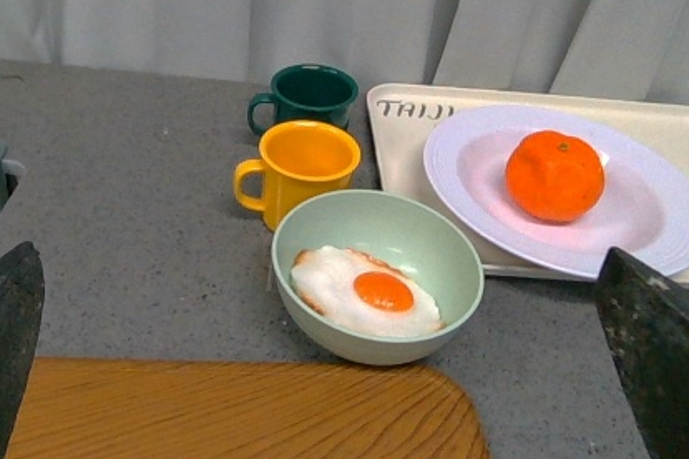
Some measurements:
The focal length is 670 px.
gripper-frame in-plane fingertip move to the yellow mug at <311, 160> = right: 3.7 cm and down: 20.9 cm
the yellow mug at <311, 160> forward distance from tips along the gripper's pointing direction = 37.7 cm
